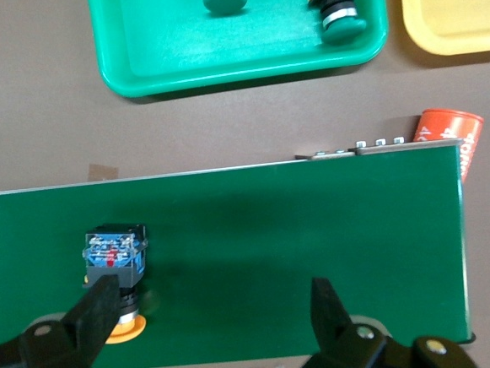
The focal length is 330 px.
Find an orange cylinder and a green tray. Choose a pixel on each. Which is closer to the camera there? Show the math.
Orange cylinder: pixel (438, 123), depth: about 26.9 cm
Green tray: pixel (159, 43), depth: about 30.6 cm
Comparison: 26.9 < 30.6
Answer: orange cylinder
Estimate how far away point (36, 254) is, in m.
0.25
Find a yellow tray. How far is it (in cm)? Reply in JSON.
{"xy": [454, 1], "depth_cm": 29.2}
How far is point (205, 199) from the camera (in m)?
0.24
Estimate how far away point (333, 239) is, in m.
0.24
